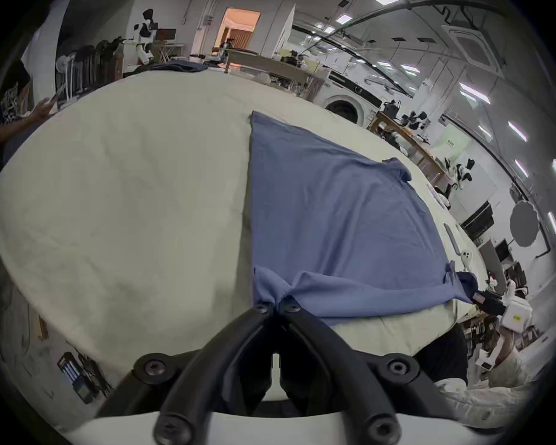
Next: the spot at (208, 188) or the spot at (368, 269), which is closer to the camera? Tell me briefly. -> The spot at (208, 188), it seems.
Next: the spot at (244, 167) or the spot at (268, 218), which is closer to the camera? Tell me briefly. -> The spot at (268, 218), it seems.
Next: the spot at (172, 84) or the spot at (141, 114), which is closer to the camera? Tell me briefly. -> The spot at (141, 114), it seems.
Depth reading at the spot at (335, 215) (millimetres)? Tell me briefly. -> 260 mm or so.
